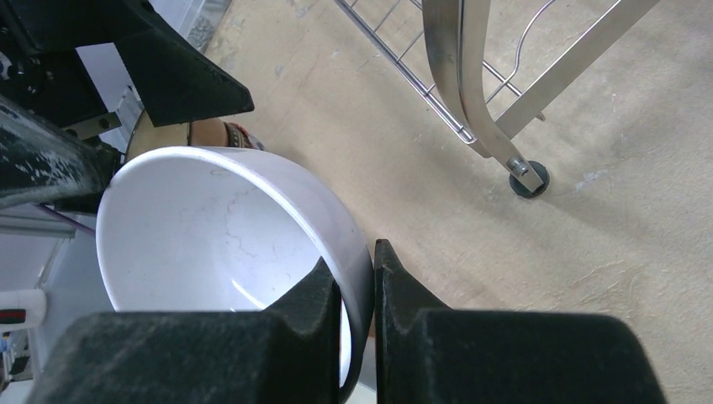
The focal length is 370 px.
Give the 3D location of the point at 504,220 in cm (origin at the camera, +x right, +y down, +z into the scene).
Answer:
(9.5, 0.8, 24.5)

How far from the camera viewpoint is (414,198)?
289mm

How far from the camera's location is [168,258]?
15.7 centimetres

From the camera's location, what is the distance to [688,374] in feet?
0.596

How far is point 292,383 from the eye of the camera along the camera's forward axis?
0.122ft

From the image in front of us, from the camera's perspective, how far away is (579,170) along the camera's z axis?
8.78 inches

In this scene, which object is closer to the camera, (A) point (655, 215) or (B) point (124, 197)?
(B) point (124, 197)

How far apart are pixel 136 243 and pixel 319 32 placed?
314 mm

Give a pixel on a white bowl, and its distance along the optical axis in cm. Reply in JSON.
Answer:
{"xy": [209, 228], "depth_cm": 16.2}

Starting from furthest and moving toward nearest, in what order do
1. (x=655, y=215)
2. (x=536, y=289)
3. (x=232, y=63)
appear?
1. (x=232, y=63)
2. (x=536, y=289)
3. (x=655, y=215)

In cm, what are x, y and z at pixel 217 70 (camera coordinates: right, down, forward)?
(-7.9, -7.4, 19.5)

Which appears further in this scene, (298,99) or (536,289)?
(298,99)

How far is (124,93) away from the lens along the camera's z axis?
0.679m

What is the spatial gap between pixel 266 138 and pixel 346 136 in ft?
0.386

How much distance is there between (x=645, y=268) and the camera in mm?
197

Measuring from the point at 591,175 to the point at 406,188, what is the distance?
5.03 inches

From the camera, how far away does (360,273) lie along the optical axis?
0.107 meters

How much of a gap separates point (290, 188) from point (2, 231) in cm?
83.0
